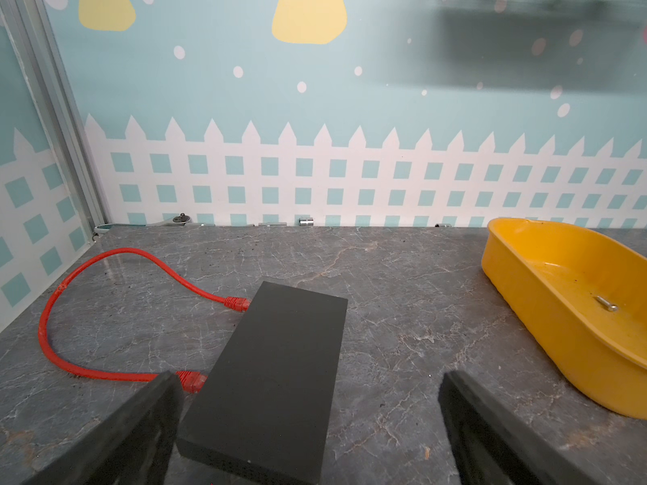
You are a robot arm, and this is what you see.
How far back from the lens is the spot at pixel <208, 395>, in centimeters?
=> 20.0 cm.
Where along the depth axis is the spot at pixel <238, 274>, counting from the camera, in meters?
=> 0.355 m.
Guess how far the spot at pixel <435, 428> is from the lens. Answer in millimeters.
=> 226 mm.
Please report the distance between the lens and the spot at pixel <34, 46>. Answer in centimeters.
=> 31.5 cm.
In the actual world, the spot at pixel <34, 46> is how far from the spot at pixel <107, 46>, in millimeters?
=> 79 mm.
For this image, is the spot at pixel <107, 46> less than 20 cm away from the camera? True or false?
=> False.
